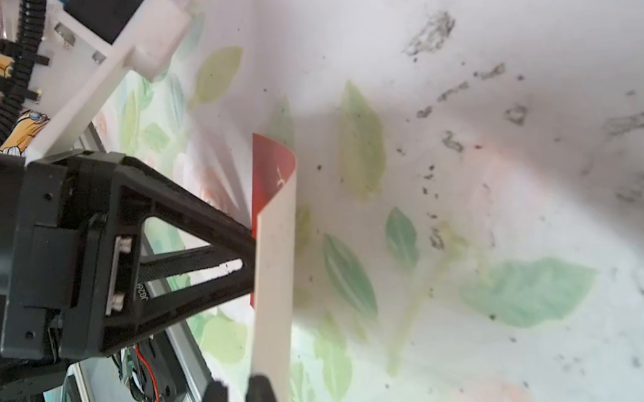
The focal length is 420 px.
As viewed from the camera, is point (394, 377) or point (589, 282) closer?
point (589, 282)

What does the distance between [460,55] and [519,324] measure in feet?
0.265

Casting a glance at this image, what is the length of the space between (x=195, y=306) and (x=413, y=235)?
0.094m

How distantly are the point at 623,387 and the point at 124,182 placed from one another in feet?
0.534

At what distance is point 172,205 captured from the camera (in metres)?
0.165

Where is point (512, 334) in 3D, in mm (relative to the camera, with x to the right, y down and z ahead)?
(57, 38, 151)

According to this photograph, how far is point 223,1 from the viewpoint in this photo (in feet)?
0.726

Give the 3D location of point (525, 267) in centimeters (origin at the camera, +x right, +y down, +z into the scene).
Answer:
(5.9, 1.8, 14.4)

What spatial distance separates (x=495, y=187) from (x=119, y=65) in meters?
0.148

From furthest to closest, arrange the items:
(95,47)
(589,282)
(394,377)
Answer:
(394,377) → (95,47) → (589,282)

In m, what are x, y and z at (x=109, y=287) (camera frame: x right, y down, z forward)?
(-0.081, 0.031, 0.149)

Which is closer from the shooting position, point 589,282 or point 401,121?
point 589,282

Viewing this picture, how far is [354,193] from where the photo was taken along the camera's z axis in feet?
0.601

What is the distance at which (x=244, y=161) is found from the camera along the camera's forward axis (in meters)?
0.233

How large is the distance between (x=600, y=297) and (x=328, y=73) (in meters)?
0.113

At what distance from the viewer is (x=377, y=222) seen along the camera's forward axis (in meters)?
0.178

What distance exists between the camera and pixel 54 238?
0.446 feet

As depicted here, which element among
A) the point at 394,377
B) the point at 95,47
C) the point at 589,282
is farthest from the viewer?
the point at 394,377

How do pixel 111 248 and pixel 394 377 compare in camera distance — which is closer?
pixel 111 248

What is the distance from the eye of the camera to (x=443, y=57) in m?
0.147

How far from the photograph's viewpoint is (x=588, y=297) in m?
0.135

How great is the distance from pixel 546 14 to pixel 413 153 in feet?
0.182

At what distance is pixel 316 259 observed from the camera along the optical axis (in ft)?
0.677
